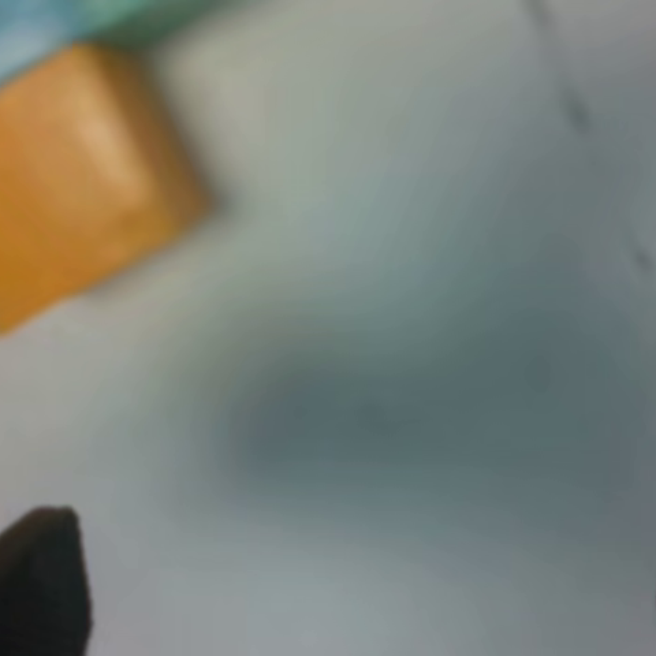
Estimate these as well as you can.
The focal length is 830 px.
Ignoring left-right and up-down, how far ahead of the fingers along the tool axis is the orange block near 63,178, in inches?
2.7 inches.
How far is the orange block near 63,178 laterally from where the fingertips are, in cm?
Left: 5.5 centimeters.
